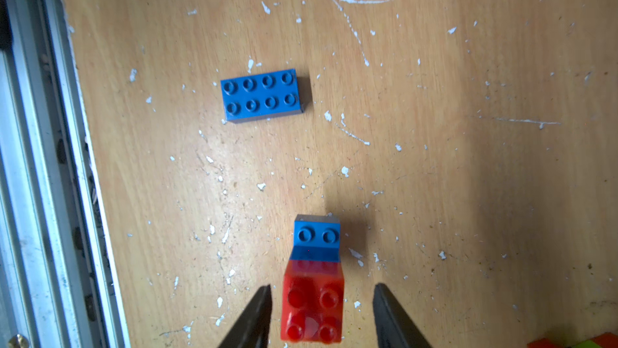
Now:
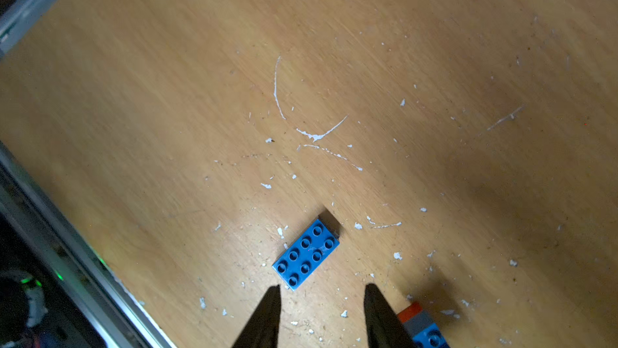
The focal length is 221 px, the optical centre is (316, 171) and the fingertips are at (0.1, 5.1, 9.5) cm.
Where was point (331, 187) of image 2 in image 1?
[327, 59]
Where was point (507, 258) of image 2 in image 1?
[440, 247]
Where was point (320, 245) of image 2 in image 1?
[280, 93]
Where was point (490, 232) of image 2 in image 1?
[442, 214]
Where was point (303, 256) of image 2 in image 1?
[257, 92]
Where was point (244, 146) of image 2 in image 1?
out of view
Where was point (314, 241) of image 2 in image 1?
[277, 86]
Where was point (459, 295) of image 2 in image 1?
[376, 247]
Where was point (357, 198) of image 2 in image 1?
[345, 89]
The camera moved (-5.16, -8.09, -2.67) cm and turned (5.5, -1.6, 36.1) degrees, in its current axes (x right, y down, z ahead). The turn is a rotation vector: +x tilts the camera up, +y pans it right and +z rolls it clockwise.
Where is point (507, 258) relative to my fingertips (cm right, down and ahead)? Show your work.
In image 1: (440, 247)
Lens distortion: small
Without the rotation = (440, 247) rotated by (-5.5, 1.6, -36.1) degrees = (479, 177)
Parallax in y = 177 − 258 = -81 px
Pixels from centre = 177 − 171 = 6 px
Depth = (focal length × move down − pixels from centre × move ahead) / parallax = (221 × (-8.09) − 6 × (-2.67)) / (-81) = (-1787.89 − (-16.02)) / (-81) = -1771.87 / (-81) = 21.9 cm
Right of the camera ≈ 19.0 cm
Down from the camera ≈ 8.0 cm
Offset = (right, down, depth) − fingertips = (19.0, 8.0, 21.9) − (0.1, 5.1, 9.5) = (18.9, 2.9, 12.4) cm
Between the fingers? no
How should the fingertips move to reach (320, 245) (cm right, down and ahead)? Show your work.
In image 1: (280, 93)
Lens distortion: small, but non-square pixels can throw off triangulation
Estimated depth ≈ 21.4 cm
Right of the camera ≈ 0.4 cm
Down from the camera ≈ 6.7 cm
Offset = (right, down, depth) − fingertips = (0.4, 6.7, 21.4) − (0.1, 5.1, 9.5) = (0.3, 1.6, 11.9) cm
Between the fingers? no
